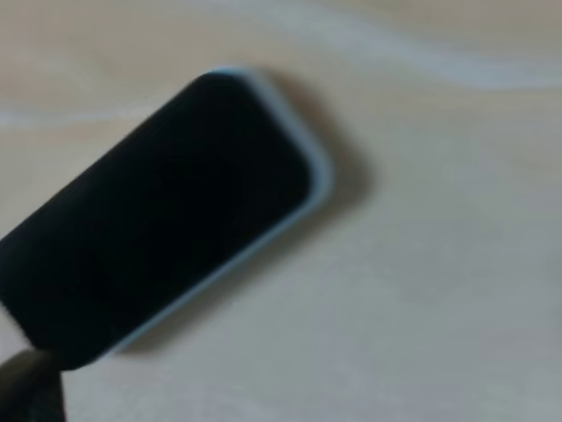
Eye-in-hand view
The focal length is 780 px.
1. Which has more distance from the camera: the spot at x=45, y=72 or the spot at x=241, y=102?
the spot at x=45, y=72
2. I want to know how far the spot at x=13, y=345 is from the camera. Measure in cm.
33.1 centimetres
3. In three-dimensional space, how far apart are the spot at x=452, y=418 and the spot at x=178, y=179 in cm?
13.3 centimetres
